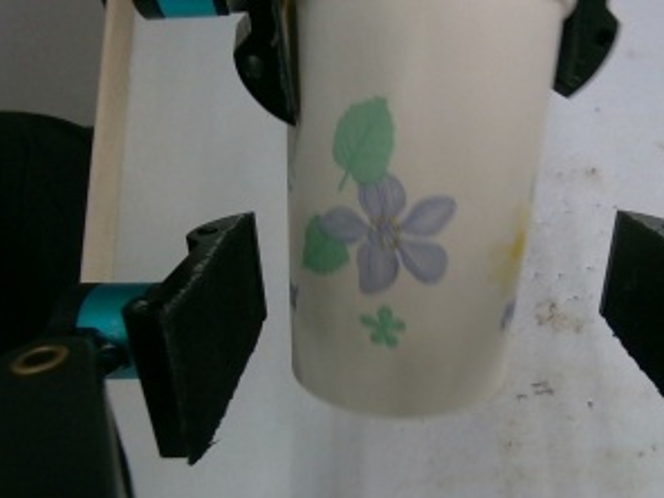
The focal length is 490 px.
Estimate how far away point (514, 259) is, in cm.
9.1
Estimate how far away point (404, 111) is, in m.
0.073
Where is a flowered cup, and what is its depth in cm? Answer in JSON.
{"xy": [425, 72], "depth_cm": 7.0}
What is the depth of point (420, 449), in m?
0.181
